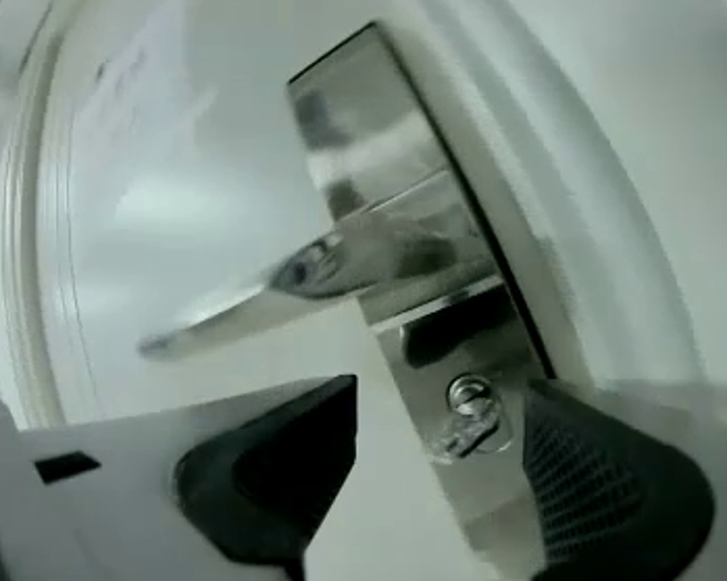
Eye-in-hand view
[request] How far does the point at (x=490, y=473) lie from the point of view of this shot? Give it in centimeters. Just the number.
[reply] 13.5
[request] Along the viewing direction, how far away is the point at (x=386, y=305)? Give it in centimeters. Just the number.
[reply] 14.4
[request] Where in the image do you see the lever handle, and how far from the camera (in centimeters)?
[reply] (x=261, y=288), 9.8 cm
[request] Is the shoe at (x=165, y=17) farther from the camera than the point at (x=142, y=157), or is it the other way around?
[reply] shoe not visible
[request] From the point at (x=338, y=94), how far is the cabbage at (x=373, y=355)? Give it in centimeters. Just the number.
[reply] not in view
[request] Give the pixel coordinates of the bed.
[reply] not in view
